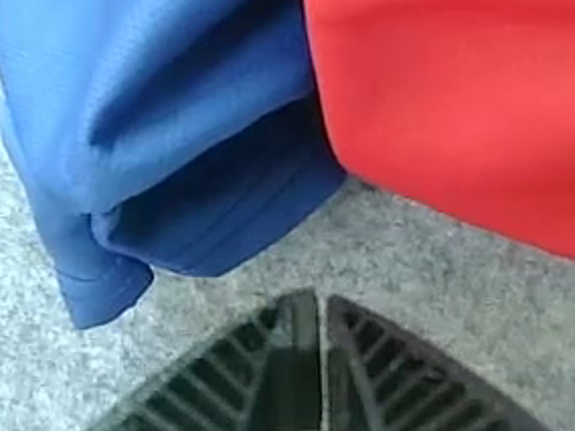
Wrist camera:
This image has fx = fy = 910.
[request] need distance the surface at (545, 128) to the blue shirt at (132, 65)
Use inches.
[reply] 2.7 in
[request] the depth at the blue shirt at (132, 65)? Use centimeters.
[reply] 14.9 cm
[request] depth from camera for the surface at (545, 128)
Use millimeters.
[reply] 153 mm
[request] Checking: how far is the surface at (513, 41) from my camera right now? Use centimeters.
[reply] 14.6 cm
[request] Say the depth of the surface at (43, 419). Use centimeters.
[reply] 29.3 cm
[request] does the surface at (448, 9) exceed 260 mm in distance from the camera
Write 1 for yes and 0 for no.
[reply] 0
